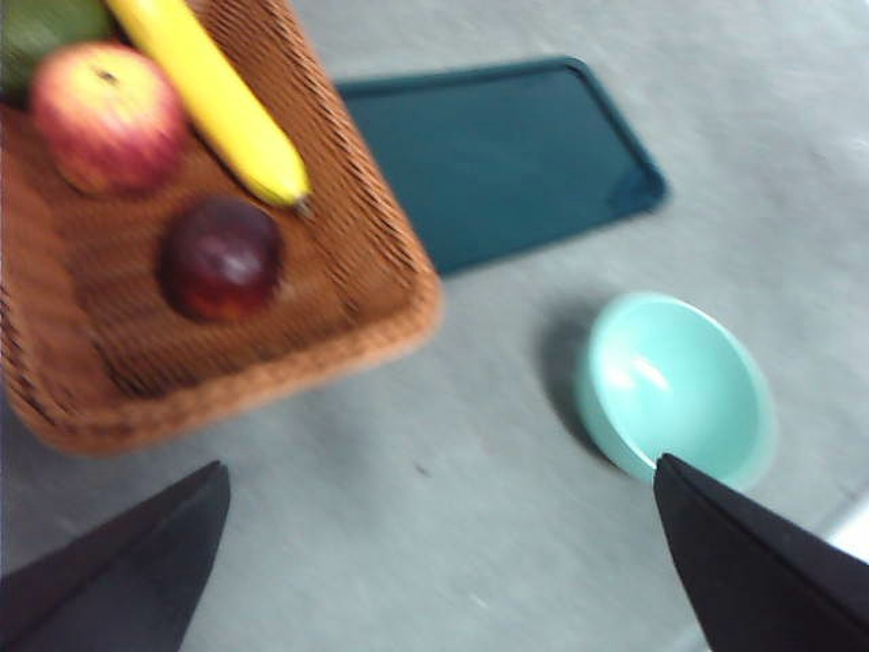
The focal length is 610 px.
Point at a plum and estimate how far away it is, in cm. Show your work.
Position in the image: (223, 256)
Opposite edges: (216, 320), (224, 197)
Apparent size = √((224 - 216)² + (320 - 197)²) = 123 px
Real size ≈ 6.0 cm
Distance from the camera = focal length × real size / apparent size = 610 × 6.0 / 123 = 29.8 cm
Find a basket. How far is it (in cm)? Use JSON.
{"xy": [394, 279], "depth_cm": 33.8}
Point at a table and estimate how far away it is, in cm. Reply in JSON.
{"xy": [409, 545], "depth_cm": 32.8}
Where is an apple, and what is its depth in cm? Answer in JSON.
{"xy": [106, 114], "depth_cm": 29.3}
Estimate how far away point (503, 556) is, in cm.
34.3
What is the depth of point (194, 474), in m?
0.113
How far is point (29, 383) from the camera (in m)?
0.244
